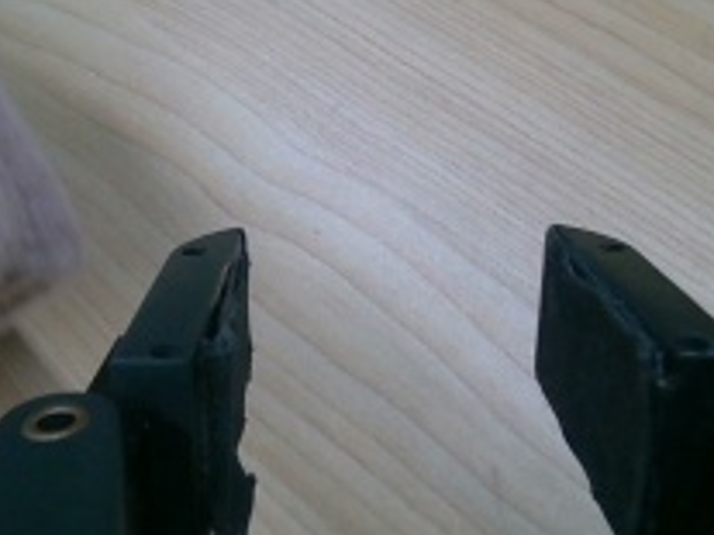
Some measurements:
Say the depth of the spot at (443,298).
about 0.19 meters
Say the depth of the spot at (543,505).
about 0.17 meters
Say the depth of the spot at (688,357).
about 0.07 meters
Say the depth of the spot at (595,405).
about 0.09 meters
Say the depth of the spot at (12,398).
about 0.18 meters
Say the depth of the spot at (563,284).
about 0.09 meters
